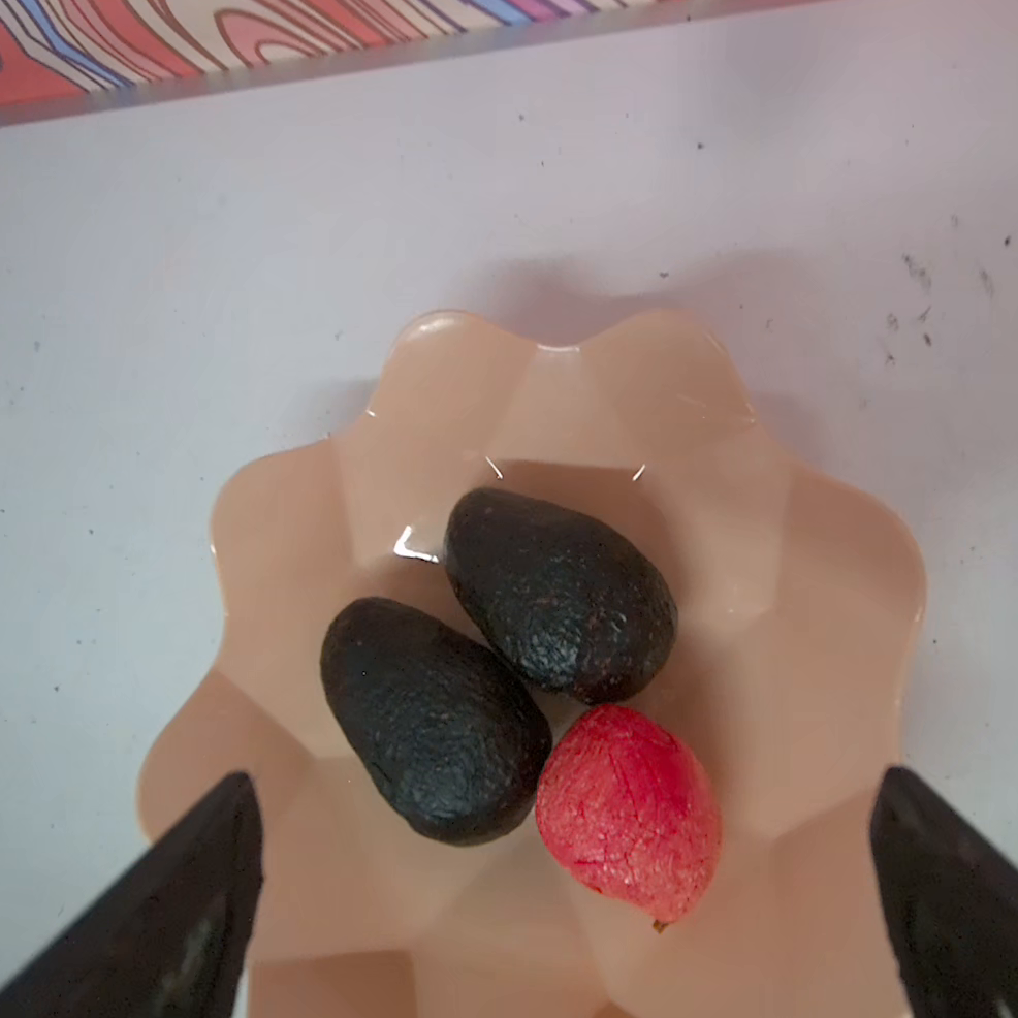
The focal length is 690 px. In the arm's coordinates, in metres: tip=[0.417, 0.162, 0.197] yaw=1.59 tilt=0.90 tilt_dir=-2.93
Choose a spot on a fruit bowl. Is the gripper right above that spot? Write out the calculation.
Fruit bowl: at (405, 937)
Where the gripper would land: (649, 766)
Gap right in the picture ≈ -0.089 m
Gap up in the picture ≈ -0.051 m
Picture right, in the arm's axes = (cos(yaw), sin(yaw)) = (cos(1.59), sin(1.59)) = (-0.019, 1.000)
Picture up, in the arm's axes = (-sin(yaw), cos(yaw)) = (-1.000, -0.019)
Move = gap right * picture right + gap up * picture up = -0.089 * (-0.019, 1.000) + (-0.051) * (-1.000, -0.019) = (0.053, -0.088) m
Goal = tip + move = (0.417, 0.162) + (0.053, -0.088) = (0.470, 0.074) m
Length of the move = sqrt(0.053^2 + (-0.088)^2) = 0.103 m
Lined up (within 0.02 m)? 0.103 >= 0.02, so no
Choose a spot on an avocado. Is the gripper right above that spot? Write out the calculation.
Avocado: at (564, 598)
Where the gripper would land: (649, 766)
Gap right in the picture ≈ -0.025 m
Gap up in the picture ≈ 0.045 m
Picture right, in the arm's axes = (cos(yaw), sin(yaw)) = (cos(1.59), sin(1.59)) = (-0.019, 1.000)
Picture up, in the arm's axes = (-sin(yaw), cos(yaw)) = (-1.000, -0.019)
Move = gap right * picture right + gap up * picture up = -0.025 * (-0.019, 1.000) + 0.045 * (-1.000, -0.019) = (-0.045, -0.026) m
Goal = tip + move = (0.417, 0.162) + (-0.045, -0.026) = (0.372, 0.136) m
Length of the move = sqrt((-0.045)^2 + (-0.026)^2) = 0.052 m
Lined up (within 0.02 m)? 0.052 >= 0.02, so no
